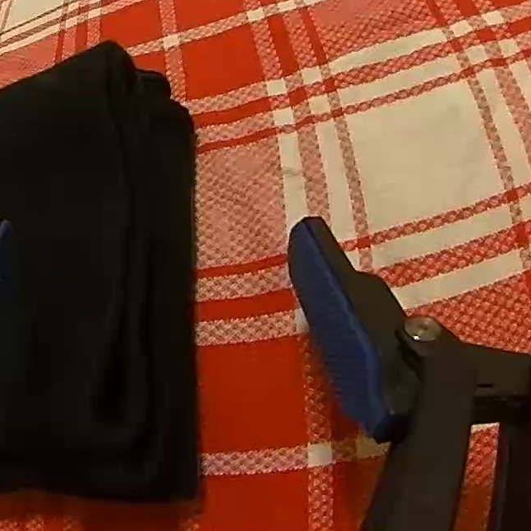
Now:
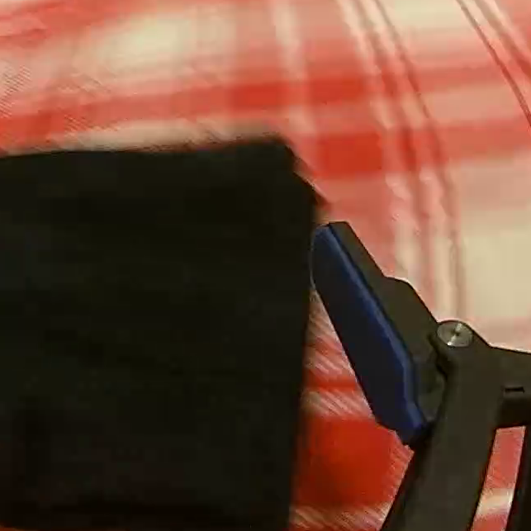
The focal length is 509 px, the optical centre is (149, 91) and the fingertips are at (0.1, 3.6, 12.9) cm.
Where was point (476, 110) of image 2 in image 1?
[365, 1]
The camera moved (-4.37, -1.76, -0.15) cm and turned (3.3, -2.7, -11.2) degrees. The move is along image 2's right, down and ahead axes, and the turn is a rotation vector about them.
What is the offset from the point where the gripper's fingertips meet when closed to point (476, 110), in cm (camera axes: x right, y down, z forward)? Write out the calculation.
Match in image 1: (365, 1)
Lens distortion: too large to triangulate
Depth by eye ~ 19.7 cm
Right of the camera ~ 14.9 cm
Down from the camera ~ 0.8 cm
From the fingertips = (right, down, depth) - fingertips = (14.9, 0.8, 19.7) - (0.1, 3.6, 12.9) = (14.8, -2.8, 6.8) cm
If I closed now, would that point be between the fingertips? no
